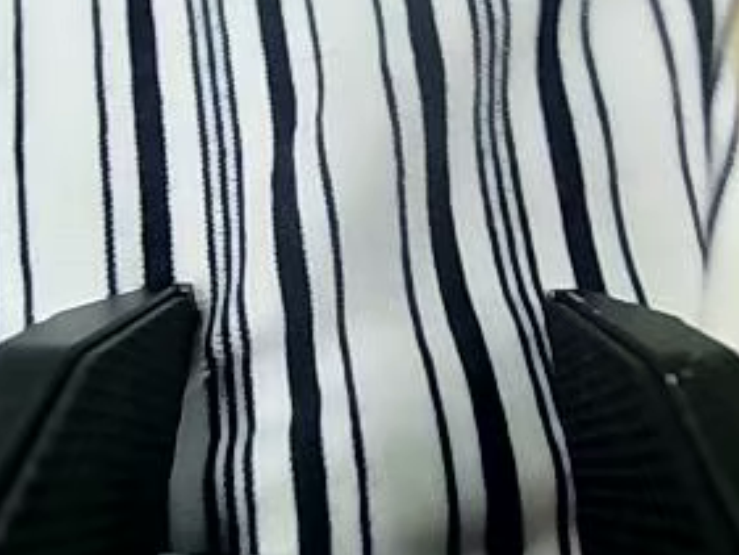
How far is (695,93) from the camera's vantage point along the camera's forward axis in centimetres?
11.5

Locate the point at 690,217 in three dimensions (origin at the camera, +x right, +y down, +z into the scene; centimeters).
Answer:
(4.6, -0.9, 11.1)

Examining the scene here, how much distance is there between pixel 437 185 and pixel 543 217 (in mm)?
16

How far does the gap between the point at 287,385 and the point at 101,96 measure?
4.7 centimetres

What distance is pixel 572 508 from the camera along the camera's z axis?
9.7 cm

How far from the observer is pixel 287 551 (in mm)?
93

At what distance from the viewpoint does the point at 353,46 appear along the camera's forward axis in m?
0.11

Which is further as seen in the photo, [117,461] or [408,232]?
[408,232]

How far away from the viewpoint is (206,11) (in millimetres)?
112

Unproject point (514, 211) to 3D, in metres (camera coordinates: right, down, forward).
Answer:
(0.020, -0.009, 0.110)

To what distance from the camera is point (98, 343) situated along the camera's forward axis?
0.247ft

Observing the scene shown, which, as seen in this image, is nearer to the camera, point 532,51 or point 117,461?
point 117,461

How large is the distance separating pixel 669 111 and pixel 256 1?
6.2 cm

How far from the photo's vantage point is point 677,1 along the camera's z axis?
4.64 inches

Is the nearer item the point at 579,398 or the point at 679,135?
the point at 579,398

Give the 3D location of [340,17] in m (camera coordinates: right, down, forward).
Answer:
(-0.004, -0.037, 0.113)

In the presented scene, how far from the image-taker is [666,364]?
0.07 metres

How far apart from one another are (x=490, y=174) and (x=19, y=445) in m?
0.07

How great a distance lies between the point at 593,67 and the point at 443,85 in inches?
0.91

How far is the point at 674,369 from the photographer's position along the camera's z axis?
0.224 feet

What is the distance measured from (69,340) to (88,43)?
0.174 ft
